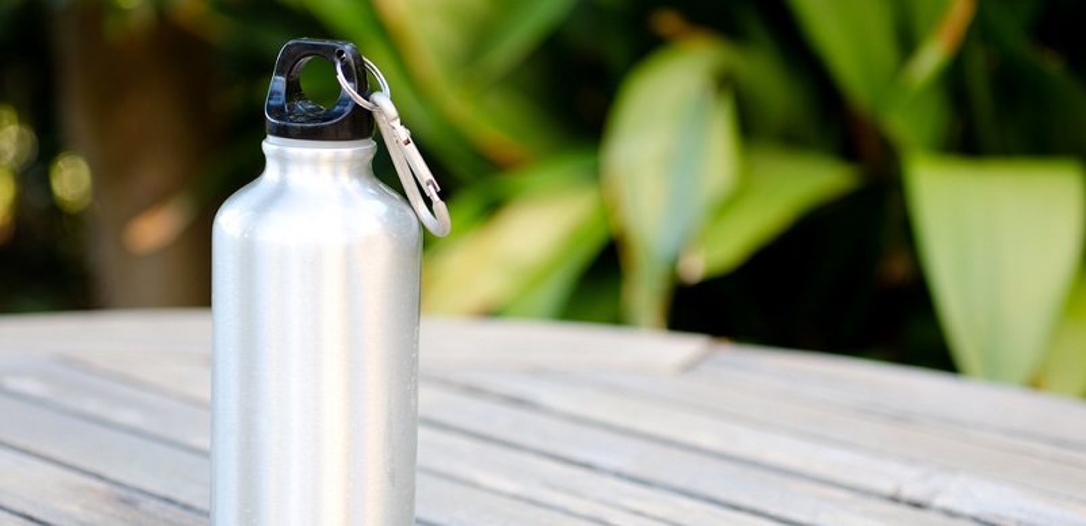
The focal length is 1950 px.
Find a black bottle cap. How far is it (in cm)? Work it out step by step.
Location: (307, 111)
Edges: (286, 45), (345, 139)
Span in pixels = √((345 - 286)² + (139 - 45)²) = 111 px
True span ≈ 3.9 cm
Distance = focal length × true span / span in pixels = 1950 × 3.9 / 111 = 68.5 cm
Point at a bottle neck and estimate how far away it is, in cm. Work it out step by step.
Location: (318, 158)
Edges: (265, 157), (372, 158)
Span in pixels = √((372 - 265)² + (158 - 157)²) = 107 px
True span ≈ 3.7 cm
Distance = focal length × true span / span in pixels = 1950 × 3.7 / 107 = 67.4 cm
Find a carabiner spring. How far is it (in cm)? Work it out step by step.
Location: (402, 152)
Edges: (340, 61), (446, 234)
Span in pixels = √((446 - 340)² + (234 - 61)²) = 203 px
True span ≈ 7.3 cm
Distance = focal length × true span / span in pixels = 1950 × 7.3 / 203 = 70.1 cm
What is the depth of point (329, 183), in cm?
67.9
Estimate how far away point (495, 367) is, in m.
1.05
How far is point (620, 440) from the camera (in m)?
0.93
